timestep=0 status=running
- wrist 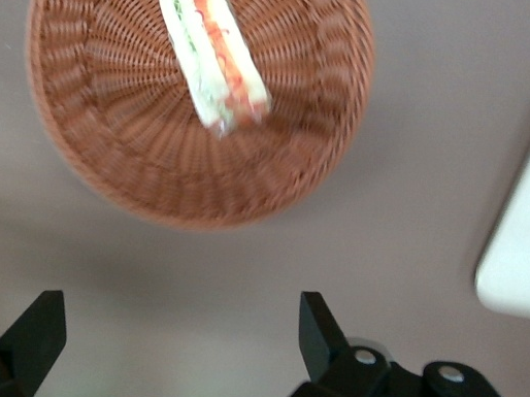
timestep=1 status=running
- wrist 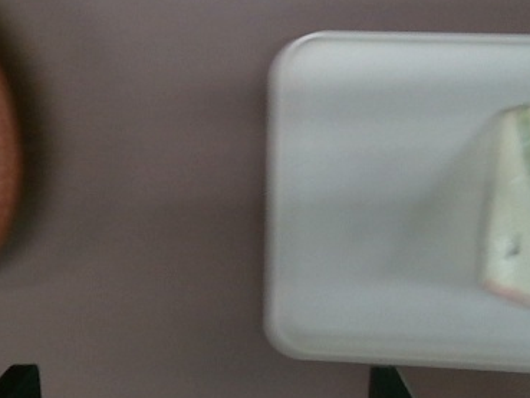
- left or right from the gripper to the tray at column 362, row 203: Right
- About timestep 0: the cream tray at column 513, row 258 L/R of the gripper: Right
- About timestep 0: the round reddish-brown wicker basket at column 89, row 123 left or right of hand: Left
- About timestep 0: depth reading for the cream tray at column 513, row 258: 42.0cm
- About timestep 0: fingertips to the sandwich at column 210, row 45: 18.4cm
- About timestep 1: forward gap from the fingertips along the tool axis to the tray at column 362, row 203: 27.3cm
